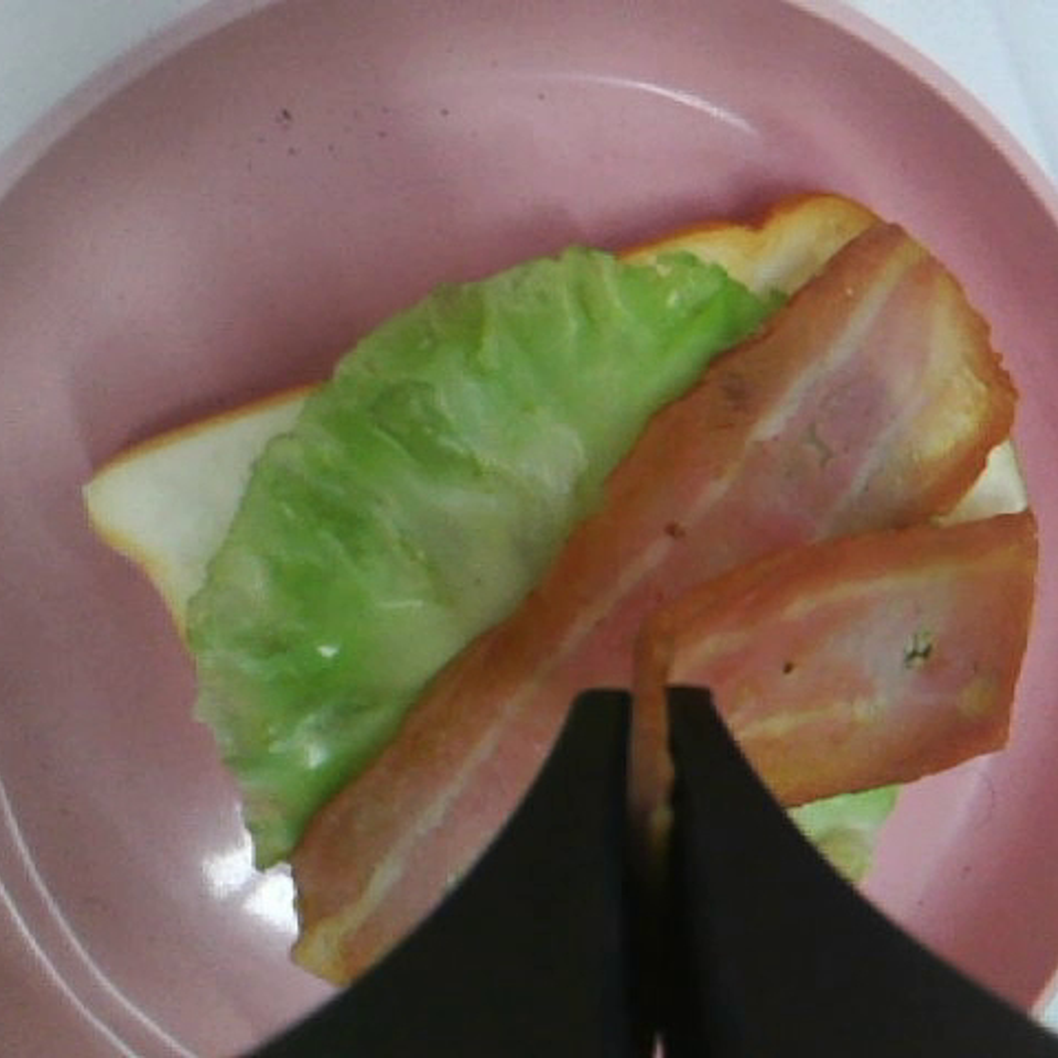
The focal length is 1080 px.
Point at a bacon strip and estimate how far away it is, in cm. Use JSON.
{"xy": [856, 417], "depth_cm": 17.0}
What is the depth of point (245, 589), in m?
0.148
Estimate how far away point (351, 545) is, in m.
0.150
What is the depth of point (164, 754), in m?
0.170
